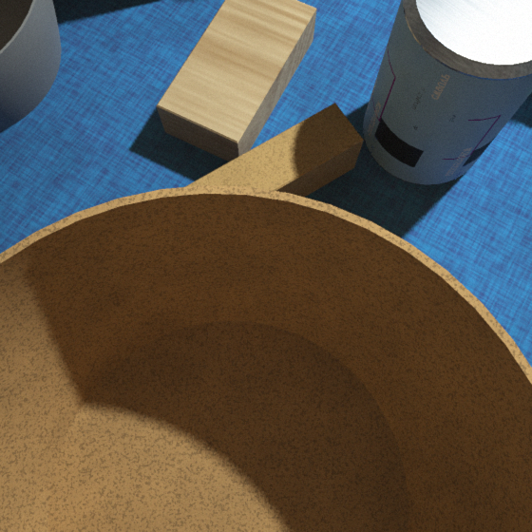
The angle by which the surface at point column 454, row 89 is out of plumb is 0°.
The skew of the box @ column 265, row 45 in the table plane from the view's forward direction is 28°.
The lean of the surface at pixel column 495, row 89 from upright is 0°.
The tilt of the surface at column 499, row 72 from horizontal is 45°.
